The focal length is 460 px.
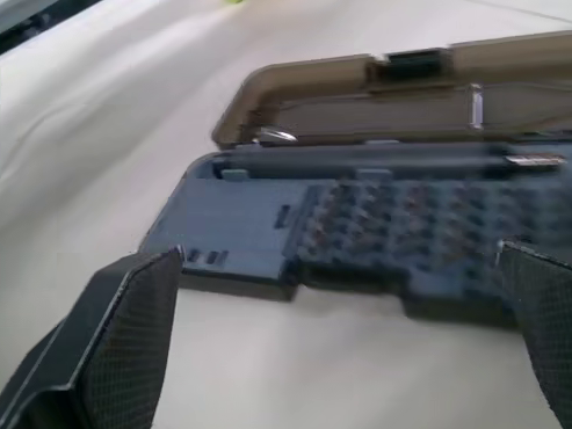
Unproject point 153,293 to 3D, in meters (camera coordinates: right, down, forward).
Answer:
(-0.024, 0.014, 0.081)

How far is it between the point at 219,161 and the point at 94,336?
188 millimetres

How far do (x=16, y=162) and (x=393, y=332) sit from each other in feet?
1.106

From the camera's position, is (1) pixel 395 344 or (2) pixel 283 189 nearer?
(1) pixel 395 344

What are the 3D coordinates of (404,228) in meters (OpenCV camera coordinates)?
(0.047, 0.006, 0.184)

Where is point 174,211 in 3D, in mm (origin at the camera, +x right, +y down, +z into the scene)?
(-57, -1, 233)

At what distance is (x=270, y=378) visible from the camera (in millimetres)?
168

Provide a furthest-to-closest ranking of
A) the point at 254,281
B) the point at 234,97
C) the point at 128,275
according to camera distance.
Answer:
the point at 234,97, the point at 254,281, the point at 128,275

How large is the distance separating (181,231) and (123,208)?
0.070m

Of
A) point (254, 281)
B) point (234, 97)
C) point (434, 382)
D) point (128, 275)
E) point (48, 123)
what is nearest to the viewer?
point (128, 275)

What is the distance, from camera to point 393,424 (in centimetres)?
14.4

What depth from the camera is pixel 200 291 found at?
0.685 ft

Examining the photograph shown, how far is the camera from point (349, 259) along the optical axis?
182 millimetres

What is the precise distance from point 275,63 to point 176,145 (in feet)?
0.325

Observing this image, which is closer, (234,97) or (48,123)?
(234,97)

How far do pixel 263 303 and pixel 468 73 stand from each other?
168 mm

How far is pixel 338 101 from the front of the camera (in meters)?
0.274

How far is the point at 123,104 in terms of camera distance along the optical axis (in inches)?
14.68

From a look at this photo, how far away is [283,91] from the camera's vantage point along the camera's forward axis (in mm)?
294

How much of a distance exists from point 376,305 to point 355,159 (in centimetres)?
7.1

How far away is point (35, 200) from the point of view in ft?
1.030

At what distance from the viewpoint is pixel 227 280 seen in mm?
200

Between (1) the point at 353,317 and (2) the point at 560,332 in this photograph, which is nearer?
(2) the point at 560,332
